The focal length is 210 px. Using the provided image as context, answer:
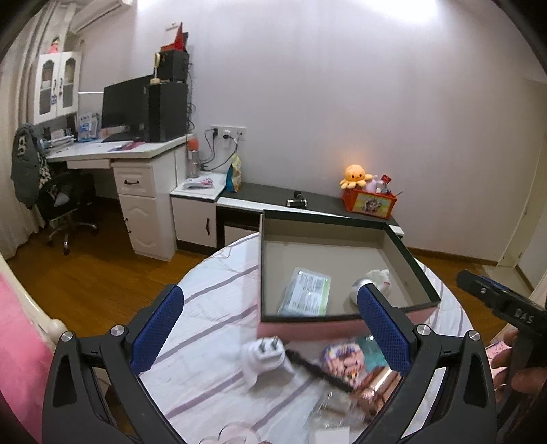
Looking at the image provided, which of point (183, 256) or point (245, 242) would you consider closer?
point (245, 242)

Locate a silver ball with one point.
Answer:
[374, 278]

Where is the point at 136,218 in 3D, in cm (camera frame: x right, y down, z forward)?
(-79.4, -3.5, 109.0)

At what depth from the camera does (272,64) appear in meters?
1.043

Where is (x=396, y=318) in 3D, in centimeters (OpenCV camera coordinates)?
(5.4, 4.0, 7.2)

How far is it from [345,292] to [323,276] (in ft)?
0.187

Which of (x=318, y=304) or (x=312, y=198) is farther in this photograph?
(x=312, y=198)

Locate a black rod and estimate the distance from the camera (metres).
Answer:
(318, 371), 0.189 metres

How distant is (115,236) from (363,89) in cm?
209.4

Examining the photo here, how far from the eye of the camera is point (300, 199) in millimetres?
1234

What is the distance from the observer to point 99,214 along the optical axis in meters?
1.556

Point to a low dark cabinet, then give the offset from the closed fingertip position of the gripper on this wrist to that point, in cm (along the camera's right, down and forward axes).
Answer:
(308, 205), offset (24.2, -15.1, 113.7)

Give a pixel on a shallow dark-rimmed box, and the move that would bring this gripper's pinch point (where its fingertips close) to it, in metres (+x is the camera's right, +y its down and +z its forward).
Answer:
(412, 260), offset (0.265, 0.030, 0.188)

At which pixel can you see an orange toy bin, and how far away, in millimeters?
[371,202], 1218 millimeters

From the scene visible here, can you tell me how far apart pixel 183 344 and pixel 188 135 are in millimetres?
1349

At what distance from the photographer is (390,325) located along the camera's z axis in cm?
7.0

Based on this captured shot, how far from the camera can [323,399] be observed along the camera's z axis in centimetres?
16.7

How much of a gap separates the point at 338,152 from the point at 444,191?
1031mm

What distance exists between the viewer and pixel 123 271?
111.1 centimetres

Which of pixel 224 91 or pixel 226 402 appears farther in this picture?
pixel 224 91

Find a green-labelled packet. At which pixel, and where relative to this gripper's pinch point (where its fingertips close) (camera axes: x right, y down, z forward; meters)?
(306, 290), offset (0.051, 0.054, 0.139)

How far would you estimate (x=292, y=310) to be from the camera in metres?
0.241

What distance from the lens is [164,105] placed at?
3.132 ft
